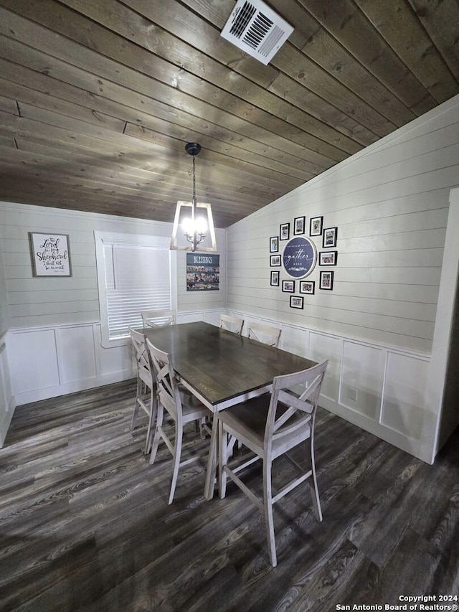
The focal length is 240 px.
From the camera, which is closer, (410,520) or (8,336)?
(410,520)

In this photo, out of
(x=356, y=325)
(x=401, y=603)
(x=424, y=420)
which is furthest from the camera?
(x=356, y=325)

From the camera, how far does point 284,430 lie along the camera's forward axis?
1.36 meters

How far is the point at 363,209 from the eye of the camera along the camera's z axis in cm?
233

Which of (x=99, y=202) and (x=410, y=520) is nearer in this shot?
(x=410, y=520)

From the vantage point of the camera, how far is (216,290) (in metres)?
4.36

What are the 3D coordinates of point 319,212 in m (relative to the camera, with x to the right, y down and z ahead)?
(1.03, -1.08, 2.73)

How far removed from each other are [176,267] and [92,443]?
254cm

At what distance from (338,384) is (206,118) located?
2.83 m

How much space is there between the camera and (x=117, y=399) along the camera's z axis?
302 centimetres

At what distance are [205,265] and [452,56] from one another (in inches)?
131

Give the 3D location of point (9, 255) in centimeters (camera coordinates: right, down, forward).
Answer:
(-248, -57, 268)

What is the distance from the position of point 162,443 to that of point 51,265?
2444 millimetres

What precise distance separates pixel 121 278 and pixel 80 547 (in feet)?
9.22

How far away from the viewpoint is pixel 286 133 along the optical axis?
203cm

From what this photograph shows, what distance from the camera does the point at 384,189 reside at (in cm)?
218

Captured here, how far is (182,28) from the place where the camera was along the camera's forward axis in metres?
1.22

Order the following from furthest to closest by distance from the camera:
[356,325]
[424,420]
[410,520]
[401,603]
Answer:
1. [356,325]
2. [424,420]
3. [410,520]
4. [401,603]

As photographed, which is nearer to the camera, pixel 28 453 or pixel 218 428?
pixel 218 428

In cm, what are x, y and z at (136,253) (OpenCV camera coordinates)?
(-136, -77, 350)

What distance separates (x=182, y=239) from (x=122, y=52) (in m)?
2.57

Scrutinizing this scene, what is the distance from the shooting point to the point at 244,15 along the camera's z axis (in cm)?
117

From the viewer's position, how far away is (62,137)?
5.95ft
